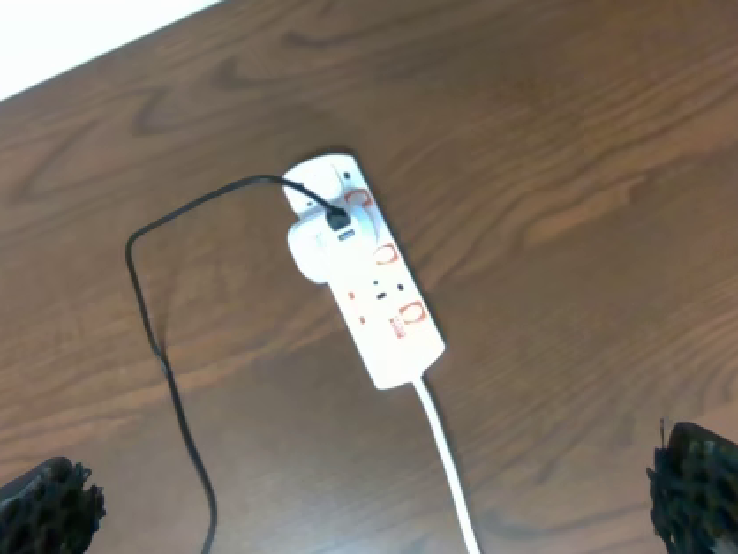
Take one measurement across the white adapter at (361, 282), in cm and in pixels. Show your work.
True size ≈ 20.9 cm
Edge pixels: (301, 163), (411, 382)
Apparent size = √((411 - 301)² + (382 - 163)²) = 245 px
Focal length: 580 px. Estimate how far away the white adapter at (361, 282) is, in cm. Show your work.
Depth = focal length · true size / apparent size = 580 · 20.9 / 245 = 49.5 cm
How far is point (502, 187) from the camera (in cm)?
50.9
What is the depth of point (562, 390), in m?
0.470
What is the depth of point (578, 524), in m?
0.449
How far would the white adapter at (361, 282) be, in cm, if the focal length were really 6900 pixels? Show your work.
Depth = focal length · true size / apparent size = 6900 · 20.9 / 245 = 588.6 cm
